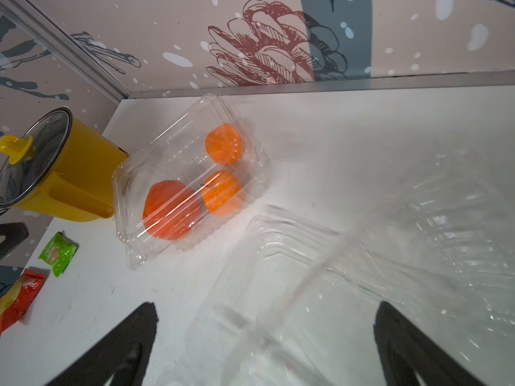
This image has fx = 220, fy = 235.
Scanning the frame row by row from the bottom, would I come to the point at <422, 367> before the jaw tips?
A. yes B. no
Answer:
A.
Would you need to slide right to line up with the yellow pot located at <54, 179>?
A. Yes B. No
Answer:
B.
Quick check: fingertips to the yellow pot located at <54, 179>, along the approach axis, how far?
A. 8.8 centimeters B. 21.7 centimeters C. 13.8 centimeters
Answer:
B.
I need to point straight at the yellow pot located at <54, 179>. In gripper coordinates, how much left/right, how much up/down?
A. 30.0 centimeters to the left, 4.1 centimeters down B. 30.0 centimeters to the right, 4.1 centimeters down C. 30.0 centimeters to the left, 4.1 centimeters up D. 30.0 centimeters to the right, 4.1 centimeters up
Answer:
A.
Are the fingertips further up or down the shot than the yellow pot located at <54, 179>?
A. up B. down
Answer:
B.
